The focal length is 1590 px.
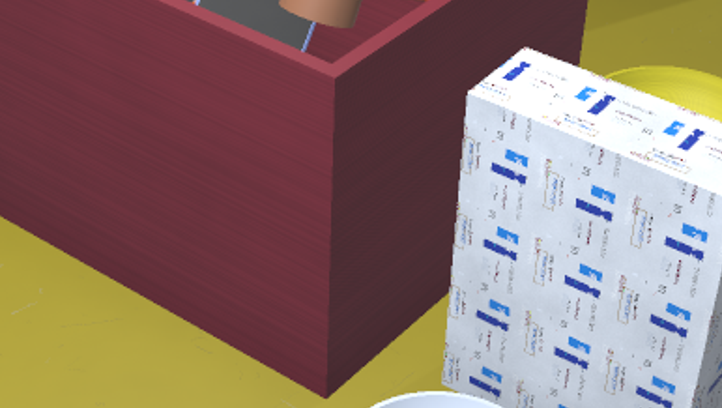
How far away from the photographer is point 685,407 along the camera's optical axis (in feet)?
2.72

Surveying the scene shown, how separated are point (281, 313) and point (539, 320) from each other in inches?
5.91

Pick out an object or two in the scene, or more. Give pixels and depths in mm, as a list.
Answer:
- box (605, 264): 815 mm

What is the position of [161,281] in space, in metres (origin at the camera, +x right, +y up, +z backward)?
(-0.122, -0.047, -0.971)

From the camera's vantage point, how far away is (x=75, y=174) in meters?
0.97

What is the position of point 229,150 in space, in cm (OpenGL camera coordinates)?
(-7.2, 2.9, -87.0)

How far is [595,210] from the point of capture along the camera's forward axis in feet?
2.63

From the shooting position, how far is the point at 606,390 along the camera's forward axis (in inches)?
33.76

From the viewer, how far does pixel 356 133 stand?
0.83m

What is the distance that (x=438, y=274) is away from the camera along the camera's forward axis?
981 mm

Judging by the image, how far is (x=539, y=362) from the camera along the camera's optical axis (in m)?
0.88

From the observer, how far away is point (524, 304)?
863 mm
